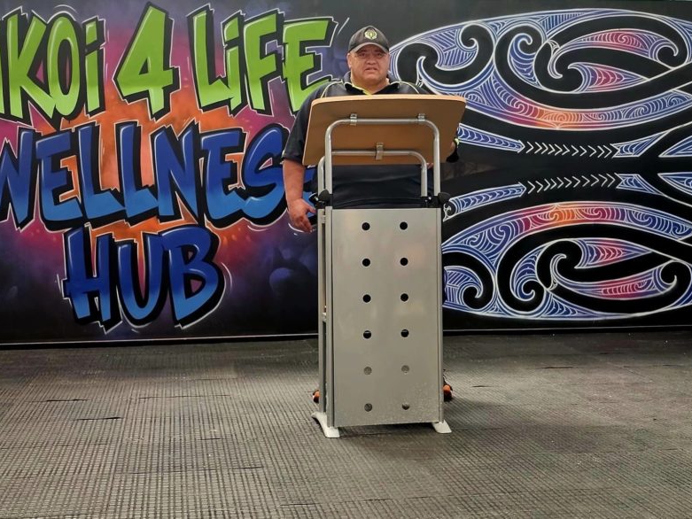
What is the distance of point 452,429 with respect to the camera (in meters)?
3.11

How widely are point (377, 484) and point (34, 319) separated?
3.40 meters

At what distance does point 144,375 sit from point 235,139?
5.54 feet

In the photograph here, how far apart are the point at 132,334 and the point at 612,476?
3501 millimetres

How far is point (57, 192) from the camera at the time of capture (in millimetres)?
5248

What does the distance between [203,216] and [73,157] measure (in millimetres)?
831

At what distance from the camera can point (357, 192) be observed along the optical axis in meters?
3.45

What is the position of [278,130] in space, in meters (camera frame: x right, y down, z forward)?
(-0.41, -0.79, 5.39)

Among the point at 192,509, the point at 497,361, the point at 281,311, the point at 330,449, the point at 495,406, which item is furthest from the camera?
the point at 281,311

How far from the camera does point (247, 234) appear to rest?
5.39m

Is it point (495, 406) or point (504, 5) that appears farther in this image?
point (504, 5)

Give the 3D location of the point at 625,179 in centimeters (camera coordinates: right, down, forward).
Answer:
(182, -52, 564)

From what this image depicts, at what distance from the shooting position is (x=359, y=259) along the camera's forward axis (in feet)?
9.96

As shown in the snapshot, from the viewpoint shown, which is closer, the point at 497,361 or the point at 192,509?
the point at 192,509

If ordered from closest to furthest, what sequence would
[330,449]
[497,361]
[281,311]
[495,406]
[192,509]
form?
1. [192,509]
2. [330,449]
3. [495,406]
4. [497,361]
5. [281,311]

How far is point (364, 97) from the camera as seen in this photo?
285 centimetres

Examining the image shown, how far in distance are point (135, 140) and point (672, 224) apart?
3463mm

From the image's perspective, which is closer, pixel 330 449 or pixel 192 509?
pixel 192 509

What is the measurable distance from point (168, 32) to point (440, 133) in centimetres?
271

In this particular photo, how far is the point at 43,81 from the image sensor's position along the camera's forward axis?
5.22 meters

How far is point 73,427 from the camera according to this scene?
10.6 feet

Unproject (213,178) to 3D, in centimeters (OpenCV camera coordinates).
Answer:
(-81, -49, 536)

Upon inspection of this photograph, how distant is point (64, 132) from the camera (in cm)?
523
